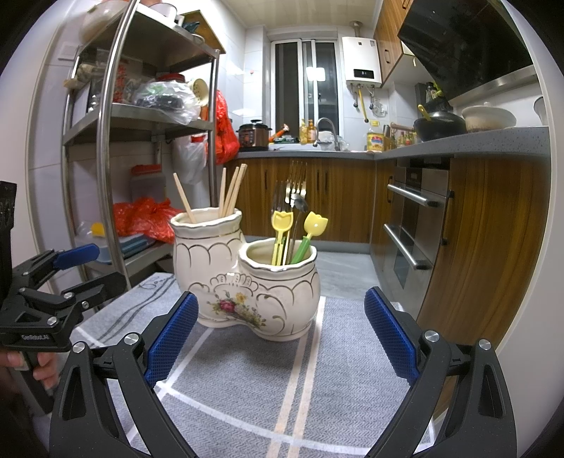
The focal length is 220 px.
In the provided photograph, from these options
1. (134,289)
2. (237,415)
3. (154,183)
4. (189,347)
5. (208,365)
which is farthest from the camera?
(154,183)

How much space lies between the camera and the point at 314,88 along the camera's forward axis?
1.96m

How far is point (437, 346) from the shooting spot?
0.176 feet

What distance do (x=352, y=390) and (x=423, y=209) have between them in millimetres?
687

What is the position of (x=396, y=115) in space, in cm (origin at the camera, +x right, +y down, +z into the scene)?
(101.7, -104.5, 153.8)

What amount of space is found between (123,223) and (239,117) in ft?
5.67

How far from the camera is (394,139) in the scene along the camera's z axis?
162.8 cm

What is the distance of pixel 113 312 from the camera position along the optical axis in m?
0.24

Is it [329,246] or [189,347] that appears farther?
[329,246]

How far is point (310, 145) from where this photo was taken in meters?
2.00

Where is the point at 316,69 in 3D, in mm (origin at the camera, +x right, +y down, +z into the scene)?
(380, -1804, 1876)

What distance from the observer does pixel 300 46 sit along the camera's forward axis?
1.80 m

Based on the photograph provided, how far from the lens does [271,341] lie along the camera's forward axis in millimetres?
224

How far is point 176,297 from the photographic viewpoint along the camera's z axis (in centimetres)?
29.4

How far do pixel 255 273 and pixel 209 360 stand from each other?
0.358 feet

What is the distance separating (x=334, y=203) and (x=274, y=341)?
4.850ft

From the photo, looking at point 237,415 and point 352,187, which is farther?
point 352,187
